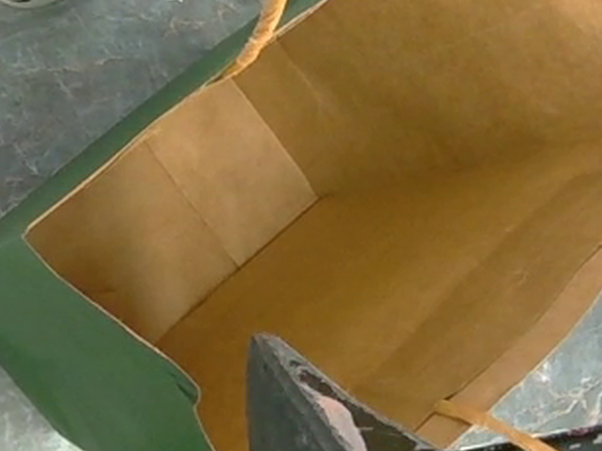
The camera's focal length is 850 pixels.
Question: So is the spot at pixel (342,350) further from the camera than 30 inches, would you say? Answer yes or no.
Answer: no

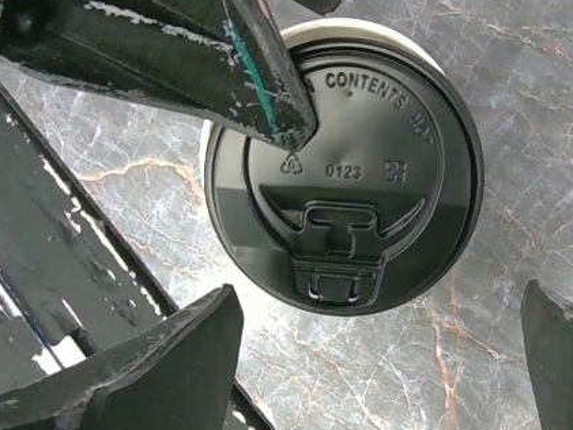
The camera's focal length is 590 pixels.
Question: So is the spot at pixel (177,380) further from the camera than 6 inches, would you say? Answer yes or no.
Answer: no

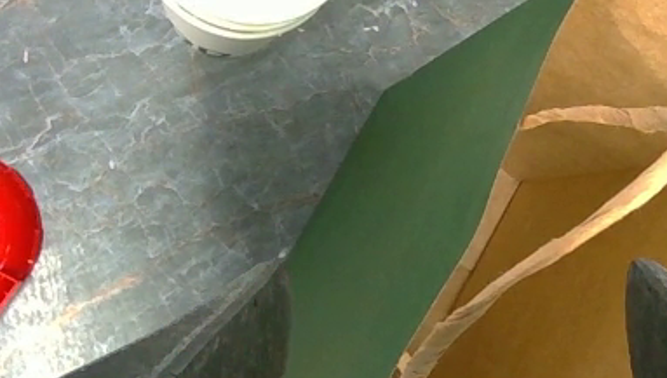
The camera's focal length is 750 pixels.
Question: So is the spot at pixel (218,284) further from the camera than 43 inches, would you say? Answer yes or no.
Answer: no

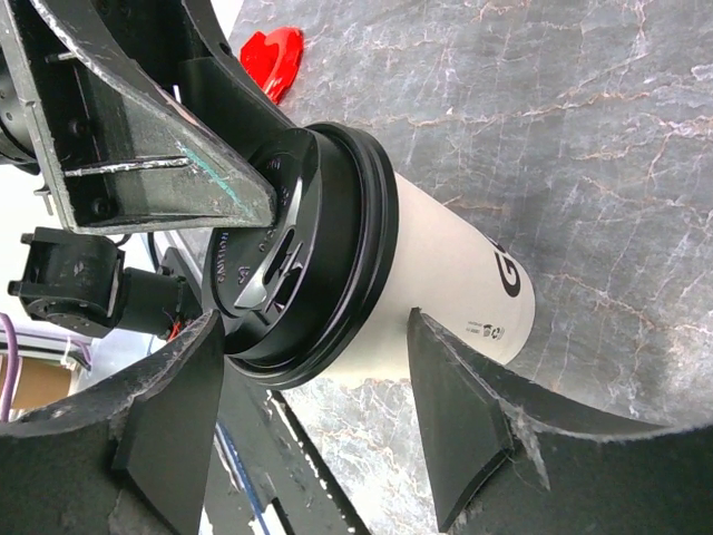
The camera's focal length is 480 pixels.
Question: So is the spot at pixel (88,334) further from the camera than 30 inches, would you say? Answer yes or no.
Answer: no

